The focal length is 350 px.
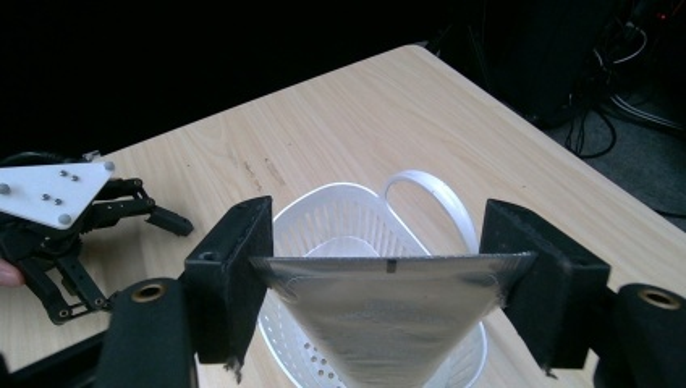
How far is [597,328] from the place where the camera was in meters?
0.065

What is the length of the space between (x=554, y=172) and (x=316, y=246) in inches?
11.22

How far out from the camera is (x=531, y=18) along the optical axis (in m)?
1.142

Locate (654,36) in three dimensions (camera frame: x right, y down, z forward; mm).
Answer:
(1124, -568, 1261)

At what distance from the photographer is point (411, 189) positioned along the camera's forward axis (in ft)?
1.275

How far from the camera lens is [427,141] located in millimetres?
433

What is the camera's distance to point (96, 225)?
304mm

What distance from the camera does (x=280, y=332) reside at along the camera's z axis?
261mm

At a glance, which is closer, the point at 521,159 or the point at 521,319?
the point at 521,319

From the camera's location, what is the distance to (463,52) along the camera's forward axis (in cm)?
132.4

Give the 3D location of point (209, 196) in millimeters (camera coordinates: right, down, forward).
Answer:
(-150, 3, 395)

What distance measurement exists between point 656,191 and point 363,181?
1279 millimetres

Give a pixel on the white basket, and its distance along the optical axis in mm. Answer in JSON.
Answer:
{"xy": [338, 219], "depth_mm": 296}

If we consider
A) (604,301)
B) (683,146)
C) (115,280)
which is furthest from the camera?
(683,146)

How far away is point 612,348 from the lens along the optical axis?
61 mm

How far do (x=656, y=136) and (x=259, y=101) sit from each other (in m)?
1.533

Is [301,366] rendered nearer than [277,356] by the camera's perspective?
No

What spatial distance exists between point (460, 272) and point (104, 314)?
0.355 m
